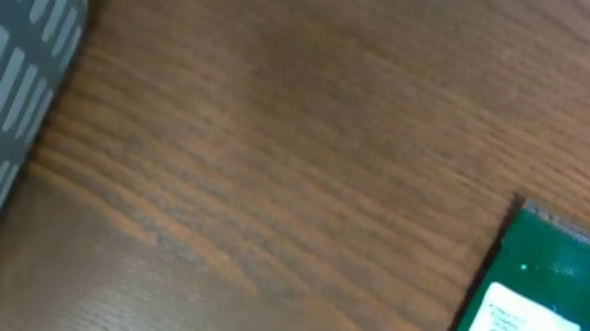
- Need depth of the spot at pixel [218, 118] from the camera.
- Depth: 12.9 in.
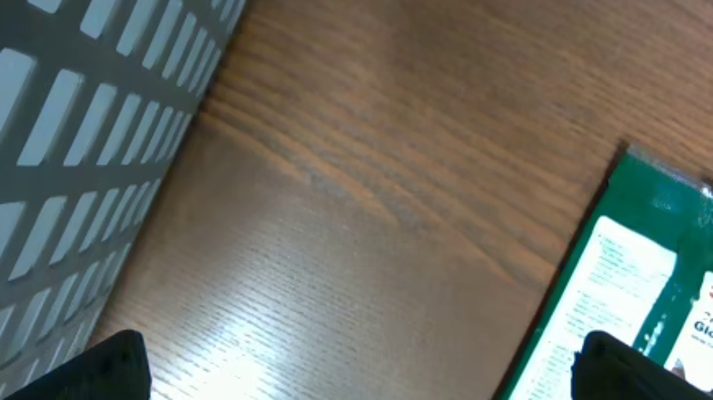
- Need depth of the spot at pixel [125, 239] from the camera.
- Depth: 10.6 in.
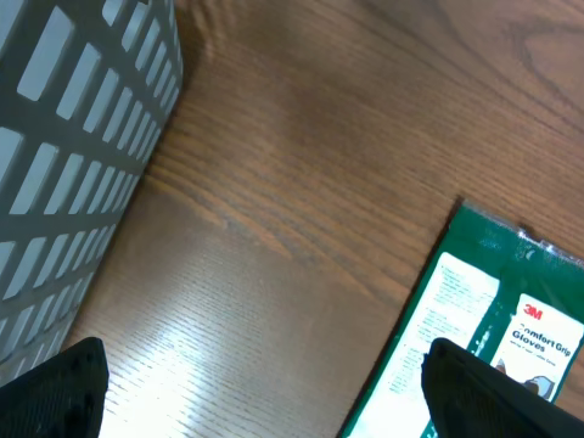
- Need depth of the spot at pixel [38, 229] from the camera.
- Depth: 5.8 in.
